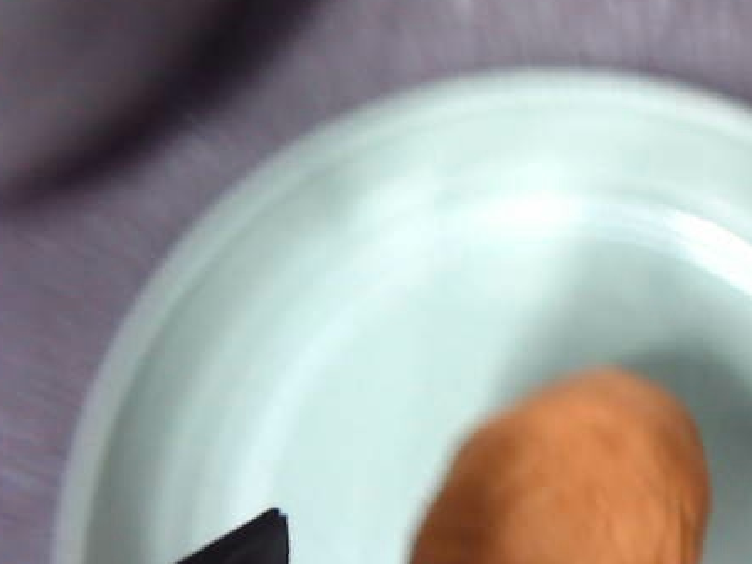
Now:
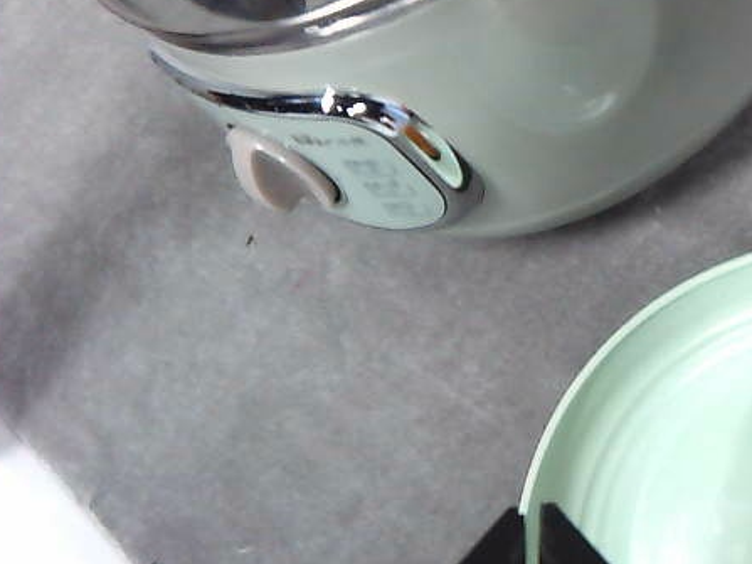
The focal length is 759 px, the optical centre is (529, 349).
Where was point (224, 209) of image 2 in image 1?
out of view
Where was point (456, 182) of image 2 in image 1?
out of view
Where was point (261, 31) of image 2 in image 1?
out of view
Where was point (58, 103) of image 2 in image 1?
out of view
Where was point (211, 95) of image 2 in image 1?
out of view
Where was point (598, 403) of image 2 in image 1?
[147, 423]
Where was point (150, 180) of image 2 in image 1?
out of view
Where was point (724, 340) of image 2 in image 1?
[308, 286]
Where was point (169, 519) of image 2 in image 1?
out of view
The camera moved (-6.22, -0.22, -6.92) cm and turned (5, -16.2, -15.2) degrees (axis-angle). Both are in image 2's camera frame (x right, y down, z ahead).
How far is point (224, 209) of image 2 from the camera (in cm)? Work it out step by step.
In image 1: out of view, so can't triangulate
Depth by eye: about 38.8 cm
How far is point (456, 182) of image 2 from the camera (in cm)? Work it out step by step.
In image 1: out of view, so can't triangulate
Depth by eye: about 23.8 cm
